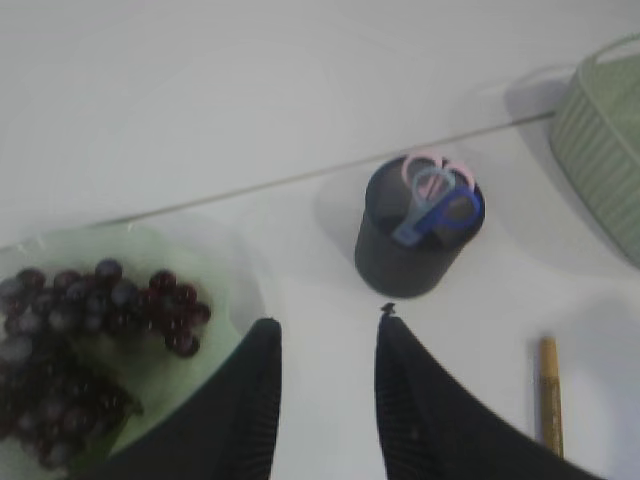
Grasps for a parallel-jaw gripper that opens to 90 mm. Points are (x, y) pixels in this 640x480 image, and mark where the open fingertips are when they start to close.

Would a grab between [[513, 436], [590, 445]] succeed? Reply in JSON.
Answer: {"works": true}

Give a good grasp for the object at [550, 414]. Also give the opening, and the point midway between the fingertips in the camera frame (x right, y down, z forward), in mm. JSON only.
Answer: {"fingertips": [[525, 386], [569, 394]], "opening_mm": 34, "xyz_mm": [174, 128, 381]}

